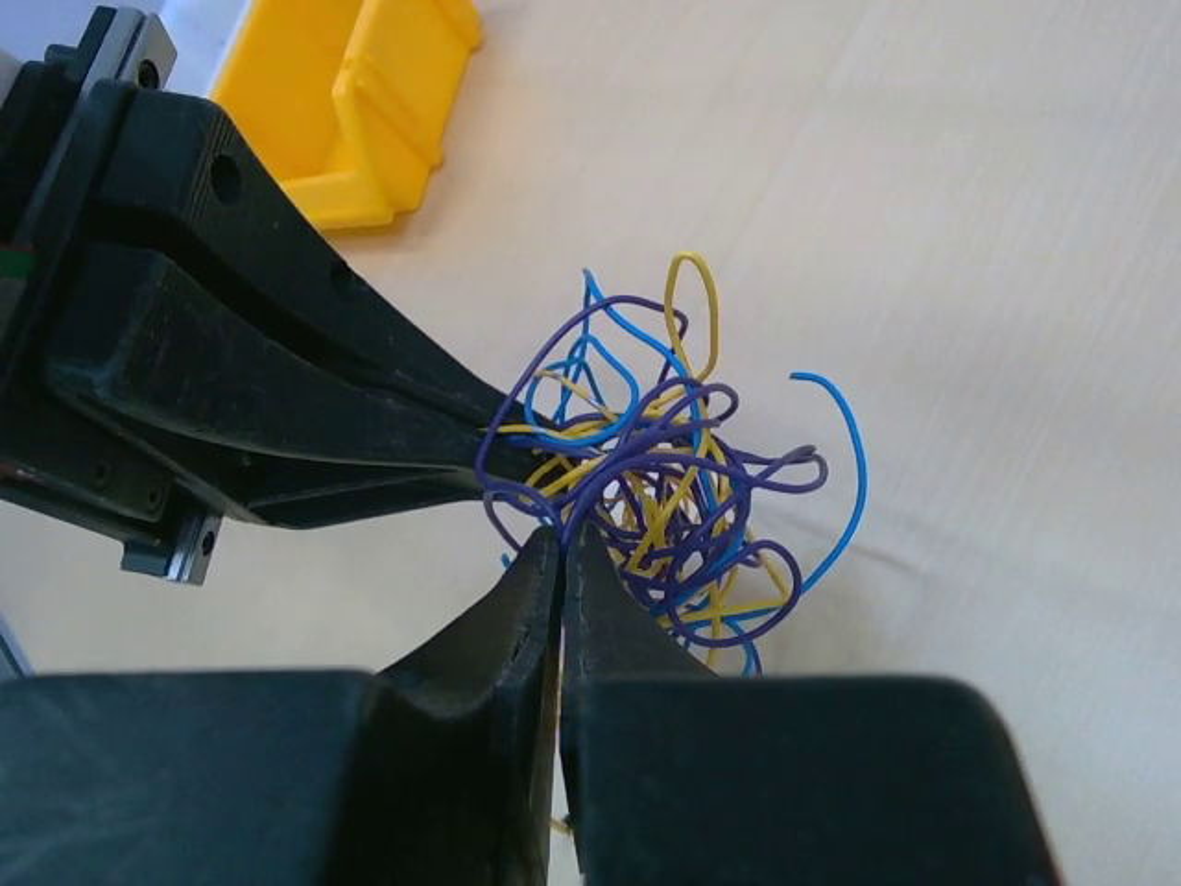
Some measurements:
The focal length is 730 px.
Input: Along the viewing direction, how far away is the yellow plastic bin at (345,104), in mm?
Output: Approx. 353 mm
